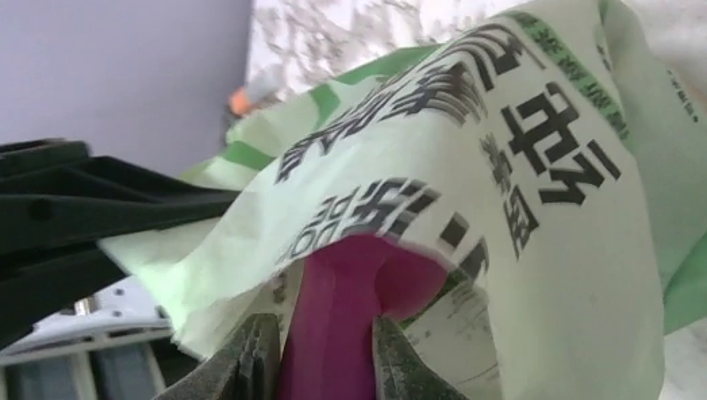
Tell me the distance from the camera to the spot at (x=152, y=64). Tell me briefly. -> Depth: 69.9 cm.
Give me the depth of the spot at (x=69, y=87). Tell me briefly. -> It's roughly 66.7 cm from the lens.
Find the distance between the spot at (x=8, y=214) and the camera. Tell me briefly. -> Close to 19.0 cm.
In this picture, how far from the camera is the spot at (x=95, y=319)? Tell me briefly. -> I'd estimate 47.5 cm.
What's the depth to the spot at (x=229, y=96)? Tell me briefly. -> Its depth is about 76.4 cm.
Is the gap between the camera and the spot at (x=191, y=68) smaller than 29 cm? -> nope
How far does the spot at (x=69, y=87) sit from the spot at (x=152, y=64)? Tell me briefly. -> About 9.5 cm apart.
